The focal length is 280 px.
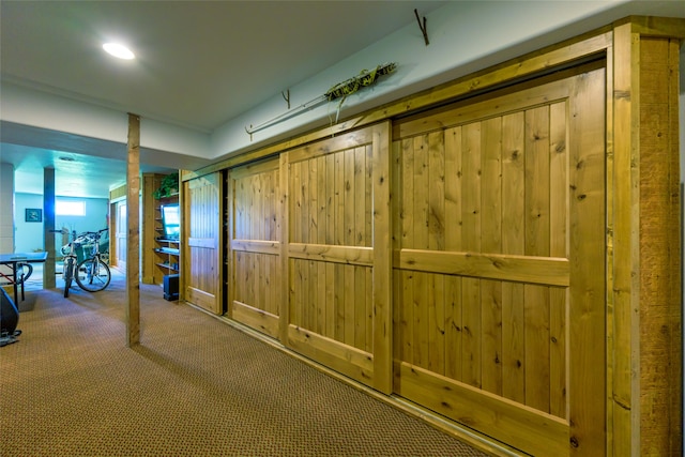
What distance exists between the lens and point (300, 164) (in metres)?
2.72

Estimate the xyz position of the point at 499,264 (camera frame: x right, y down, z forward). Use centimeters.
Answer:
(89, 21, 158)

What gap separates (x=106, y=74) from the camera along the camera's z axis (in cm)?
225

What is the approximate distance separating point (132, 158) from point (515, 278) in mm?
3601

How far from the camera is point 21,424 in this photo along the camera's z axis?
173cm

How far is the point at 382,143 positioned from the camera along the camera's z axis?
203 cm

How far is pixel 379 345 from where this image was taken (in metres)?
2.08

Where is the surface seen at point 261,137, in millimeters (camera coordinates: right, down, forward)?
(-839, -944, 2889)

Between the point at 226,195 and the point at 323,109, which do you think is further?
the point at 226,195

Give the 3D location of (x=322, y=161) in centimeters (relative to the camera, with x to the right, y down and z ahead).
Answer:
(-18, -61, 251)

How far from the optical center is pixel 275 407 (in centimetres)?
193

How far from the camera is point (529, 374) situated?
1510mm

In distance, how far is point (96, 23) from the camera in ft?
5.52

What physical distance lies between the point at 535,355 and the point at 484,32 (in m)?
1.73

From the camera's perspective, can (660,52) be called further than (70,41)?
No

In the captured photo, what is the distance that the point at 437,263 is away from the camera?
181 centimetres

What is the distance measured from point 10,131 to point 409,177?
11.7 feet

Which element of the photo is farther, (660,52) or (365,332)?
(365,332)

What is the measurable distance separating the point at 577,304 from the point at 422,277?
2.66ft

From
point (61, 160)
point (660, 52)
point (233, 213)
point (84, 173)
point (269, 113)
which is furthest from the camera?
point (84, 173)

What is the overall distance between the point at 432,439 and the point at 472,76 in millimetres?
2137

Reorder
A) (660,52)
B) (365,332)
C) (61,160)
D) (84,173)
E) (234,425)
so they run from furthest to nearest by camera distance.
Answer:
(84,173), (61,160), (365,332), (234,425), (660,52)

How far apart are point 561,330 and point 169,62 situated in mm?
3070
